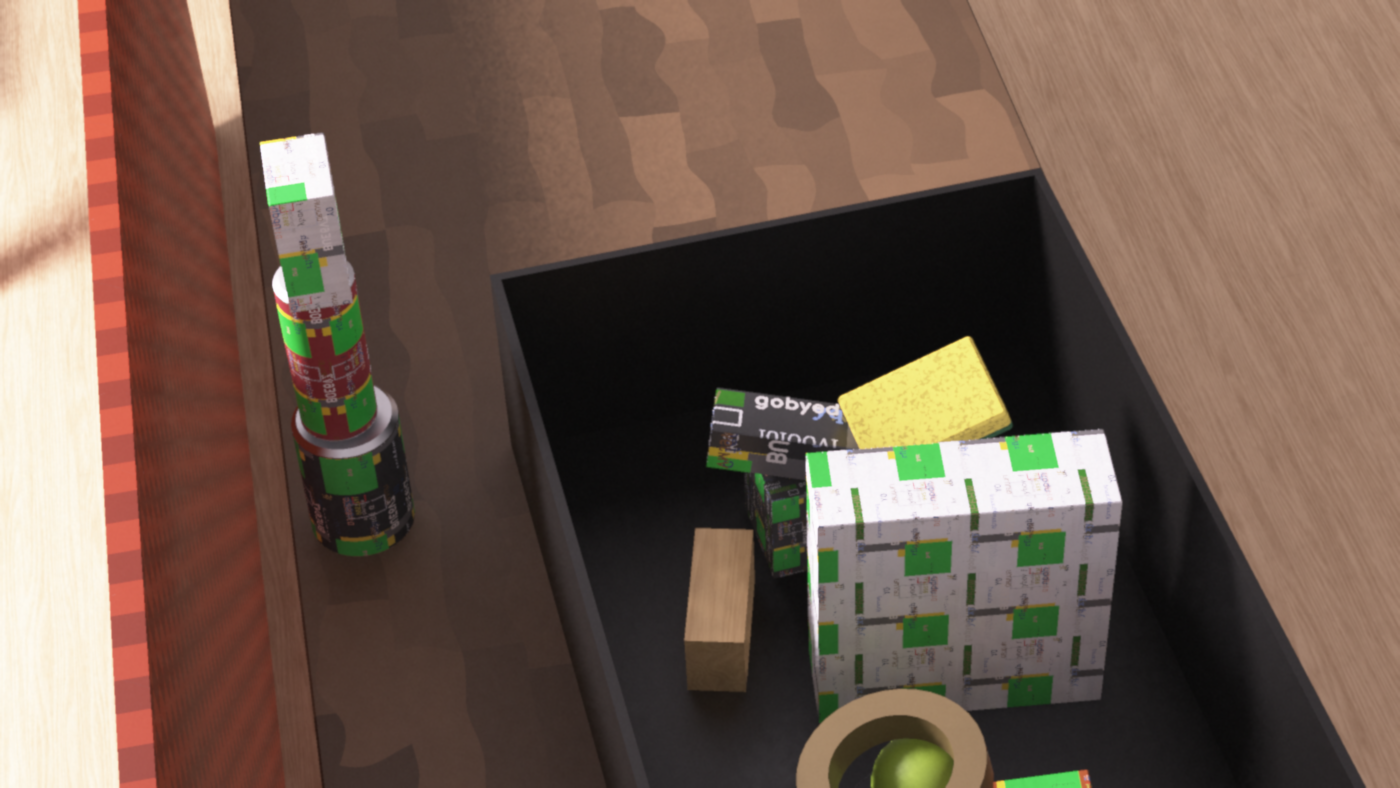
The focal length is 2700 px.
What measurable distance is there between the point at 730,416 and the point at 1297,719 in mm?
428

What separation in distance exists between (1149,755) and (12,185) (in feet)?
6.042

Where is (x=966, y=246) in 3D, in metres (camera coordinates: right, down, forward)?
(0.192, -0.107, 1.950)

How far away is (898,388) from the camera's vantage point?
70.29 inches

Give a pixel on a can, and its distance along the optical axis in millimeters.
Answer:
[357, 484], 1857 millimeters

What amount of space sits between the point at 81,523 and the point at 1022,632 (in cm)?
133.9

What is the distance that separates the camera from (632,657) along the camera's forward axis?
183.7 centimetres

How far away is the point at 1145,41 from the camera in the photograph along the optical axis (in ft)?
10.733

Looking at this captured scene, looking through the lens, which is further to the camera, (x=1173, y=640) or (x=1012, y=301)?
(x=1012, y=301)

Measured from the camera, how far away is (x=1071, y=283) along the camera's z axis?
1882mm

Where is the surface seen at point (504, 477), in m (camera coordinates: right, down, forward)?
(-0.142, 0.061, 1.963)

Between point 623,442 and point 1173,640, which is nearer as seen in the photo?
point 1173,640

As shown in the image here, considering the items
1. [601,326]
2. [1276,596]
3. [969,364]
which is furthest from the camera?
[1276,596]

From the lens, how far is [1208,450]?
2792 millimetres

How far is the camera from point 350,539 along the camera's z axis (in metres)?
1.896

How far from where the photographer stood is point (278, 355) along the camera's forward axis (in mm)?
2062

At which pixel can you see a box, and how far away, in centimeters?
(962,569), 169.1 centimeters

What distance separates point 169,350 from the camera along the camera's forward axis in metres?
2.037

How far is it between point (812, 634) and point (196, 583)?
46.2 centimetres
